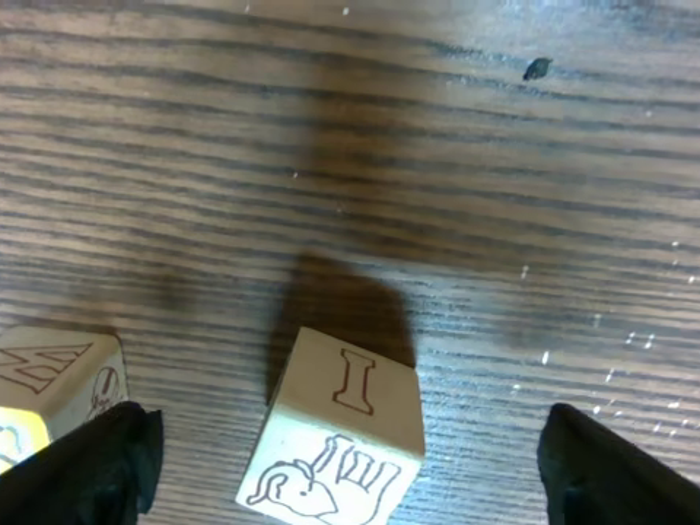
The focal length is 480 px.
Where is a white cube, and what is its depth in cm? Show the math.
Pixel: (339, 454)
Opposite edges: (268, 414), (417, 471)
Size in the image = sqrt((417 - 268)^2 + (471 - 414)^2) = 160 px
Actual size: about 3.0 cm
Depth = focal length * actual size / size in the image = 480 * 3.0 / 160 = 9.0 cm
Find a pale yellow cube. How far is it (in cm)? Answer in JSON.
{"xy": [44, 378], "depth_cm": 10.3}
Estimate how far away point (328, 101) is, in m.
0.096
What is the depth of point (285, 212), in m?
0.105
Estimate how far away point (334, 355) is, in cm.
10.8
